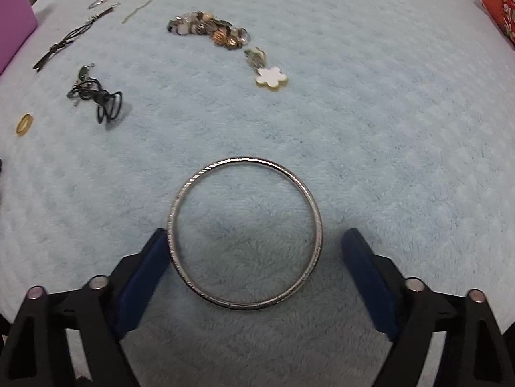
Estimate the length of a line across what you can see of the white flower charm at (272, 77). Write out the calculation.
Physical span ≈ 1.9 cm
Endpoints: (257, 74), (287, 80)
Span in pixels = √((287 − 257)² + (80 − 74)²) = 31 px
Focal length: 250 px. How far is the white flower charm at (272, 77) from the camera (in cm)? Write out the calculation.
Depth = focal length × physical span ÷ span in pixels = 250 × 1.9 ÷ 31 = 15.3 cm
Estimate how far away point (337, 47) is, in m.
0.17
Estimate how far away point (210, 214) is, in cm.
11.3
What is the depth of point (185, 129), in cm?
13.4
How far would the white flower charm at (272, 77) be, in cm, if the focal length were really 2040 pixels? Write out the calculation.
Depth = focal length × physical span ÷ span in pixels = 2040 × 1.9 ÷ 31 = 125.0 cm
